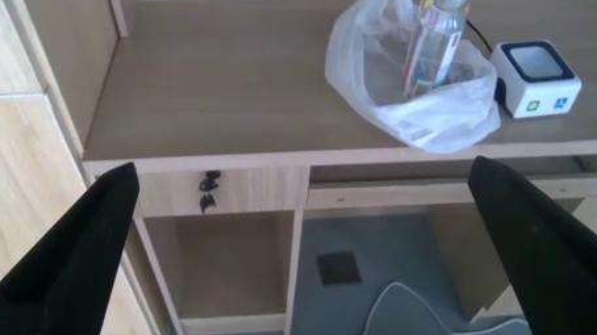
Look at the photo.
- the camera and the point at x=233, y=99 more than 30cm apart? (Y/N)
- Y.
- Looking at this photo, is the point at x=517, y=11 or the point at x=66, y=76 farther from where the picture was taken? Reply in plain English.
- The point at x=517, y=11 sits farther back.
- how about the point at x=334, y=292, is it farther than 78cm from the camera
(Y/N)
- Y.
